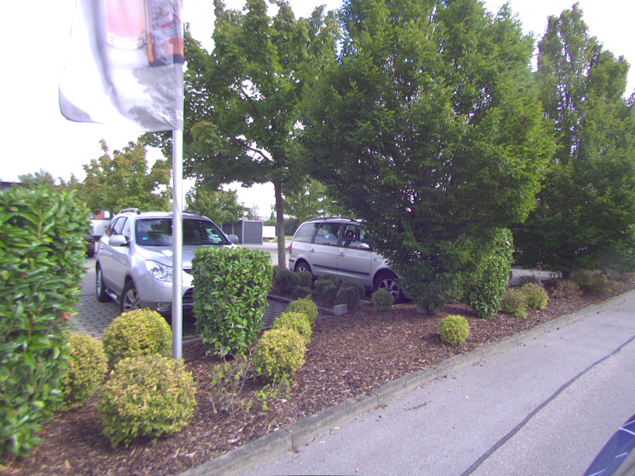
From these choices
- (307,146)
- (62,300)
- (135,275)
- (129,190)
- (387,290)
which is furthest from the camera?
(129,190)

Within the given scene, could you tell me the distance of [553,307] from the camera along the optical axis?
736 cm

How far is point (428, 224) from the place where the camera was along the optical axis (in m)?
5.31

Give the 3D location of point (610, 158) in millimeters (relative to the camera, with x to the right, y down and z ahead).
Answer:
(6068, -1578, 8176)

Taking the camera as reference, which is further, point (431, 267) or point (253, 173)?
point (253, 173)

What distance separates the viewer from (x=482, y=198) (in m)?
4.83

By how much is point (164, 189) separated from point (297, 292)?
12330mm

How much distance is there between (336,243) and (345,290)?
2436mm

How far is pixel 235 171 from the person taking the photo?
8563mm

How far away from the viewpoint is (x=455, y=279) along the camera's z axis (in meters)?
5.53

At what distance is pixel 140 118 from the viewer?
3698mm

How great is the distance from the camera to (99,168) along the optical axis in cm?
1799

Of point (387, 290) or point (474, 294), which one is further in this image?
point (387, 290)

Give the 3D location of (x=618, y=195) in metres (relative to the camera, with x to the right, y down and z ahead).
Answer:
(6.98, -0.94, 9.15)

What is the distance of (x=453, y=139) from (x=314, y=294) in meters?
4.71

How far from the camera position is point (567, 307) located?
24.6 ft

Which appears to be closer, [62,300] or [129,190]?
[62,300]

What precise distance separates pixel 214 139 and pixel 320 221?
136 inches

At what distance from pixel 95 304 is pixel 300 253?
4731 mm

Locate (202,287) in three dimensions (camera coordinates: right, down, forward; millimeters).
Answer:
(-1251, 517, 4278)

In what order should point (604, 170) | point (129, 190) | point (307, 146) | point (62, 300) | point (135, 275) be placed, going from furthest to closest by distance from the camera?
1. point (129, 190)
2. point (604, 170)
3. point (62, 300)
4. point (307, 146)
5. point (135, 275)

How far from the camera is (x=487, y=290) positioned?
20.0 ft

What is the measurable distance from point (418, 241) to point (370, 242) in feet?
2.44
